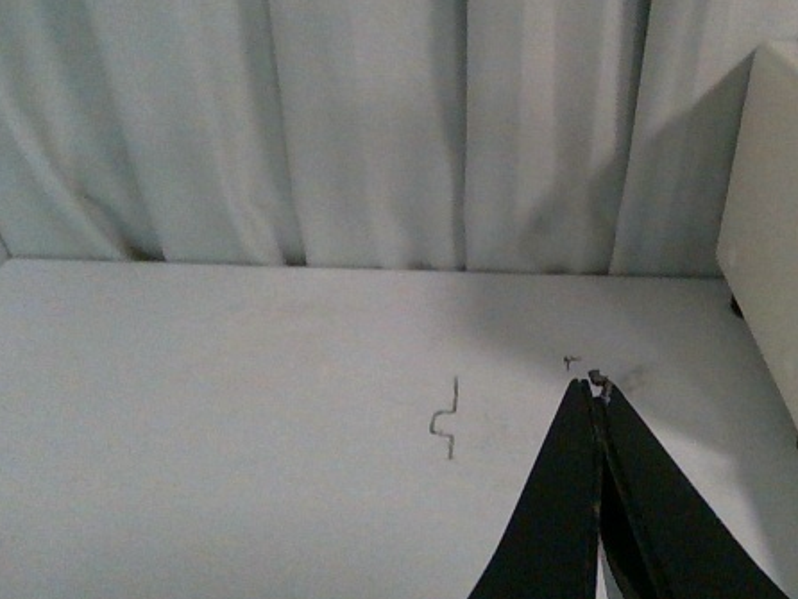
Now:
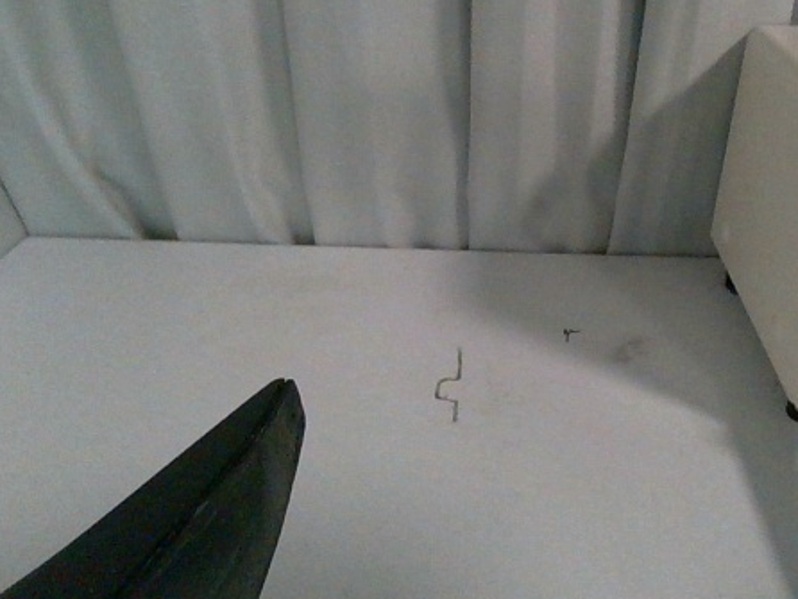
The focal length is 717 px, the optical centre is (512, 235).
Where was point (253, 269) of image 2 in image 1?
[241, 291]
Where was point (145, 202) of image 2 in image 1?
[130, 222]
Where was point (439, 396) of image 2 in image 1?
[433, 430]
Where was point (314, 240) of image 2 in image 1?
[305, 261]
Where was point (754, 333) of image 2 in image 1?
[761, 360]
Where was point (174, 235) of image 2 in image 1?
[161, 256]
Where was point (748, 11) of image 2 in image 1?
[756, 27]
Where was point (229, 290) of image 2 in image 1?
[216, 314]
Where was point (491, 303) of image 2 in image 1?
[487, 327]
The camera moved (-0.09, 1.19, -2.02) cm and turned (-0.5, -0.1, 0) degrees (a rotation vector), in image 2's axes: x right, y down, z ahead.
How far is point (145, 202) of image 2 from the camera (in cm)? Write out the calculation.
In image 1: (130, 222)
Lens distortion: small
Without the rotation = (130, 222) rotated by (0.5, 0.1, 0) degrees = (132, 216)
Disparity in y = 216 - 202 = 14 px
Pixels from centre = 216 - 235 = -19 px
Depth = (focal length · move down - pixels from centre · move ahead) / disparity = (717 · 1.19 - (-19) · (-2.02)) / 14 = (853.23 - 38.38) / 14 = 814.85 / 14 = 58.2 cm
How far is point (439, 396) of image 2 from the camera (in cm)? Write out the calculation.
In image 1: (433, 430)
Lens distortion: small
Without the rotation = (433, 430) rotated by (0.5, 0.1, 0) degrees = (434, 423)
Disparity in y = 423 - 396 = 27 px
Pixels from centre = 423 - 235 = 188 px
Depth = (focal length · move down - pixels from centre · move ahead) / disparity = (717 · 1.19 - 188 · (-2.02)) / 27 = (853.23 - (-379.76)) / 27 = 1232.99 / 27 = 45.7 cm
